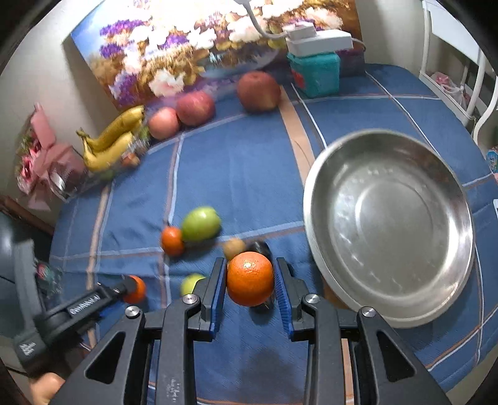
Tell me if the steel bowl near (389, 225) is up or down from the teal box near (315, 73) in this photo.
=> Down
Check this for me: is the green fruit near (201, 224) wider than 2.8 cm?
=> Yes
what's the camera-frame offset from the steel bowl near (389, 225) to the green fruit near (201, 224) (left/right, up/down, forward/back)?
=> Left: 21.7 cm, up: 0.2 cm and forward: 3.7 cm
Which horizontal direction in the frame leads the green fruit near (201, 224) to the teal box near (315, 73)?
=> Right
